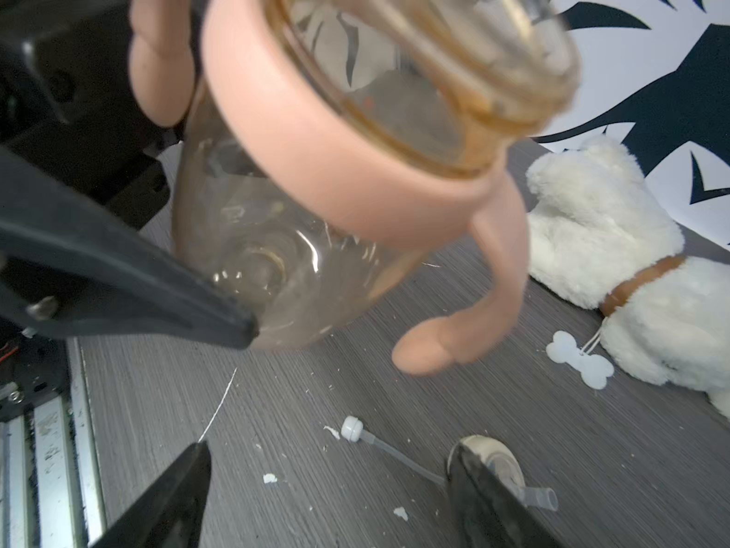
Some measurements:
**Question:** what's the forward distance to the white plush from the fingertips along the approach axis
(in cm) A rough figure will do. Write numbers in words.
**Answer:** twelve centimetres

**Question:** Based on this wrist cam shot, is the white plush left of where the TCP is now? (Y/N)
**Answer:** N

